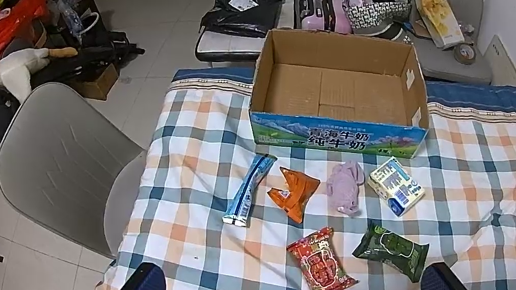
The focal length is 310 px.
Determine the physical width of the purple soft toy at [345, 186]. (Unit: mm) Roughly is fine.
63 millimetres
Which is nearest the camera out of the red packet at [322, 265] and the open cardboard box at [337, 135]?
The red packet
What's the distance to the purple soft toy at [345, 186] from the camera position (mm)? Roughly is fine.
573 millimetres
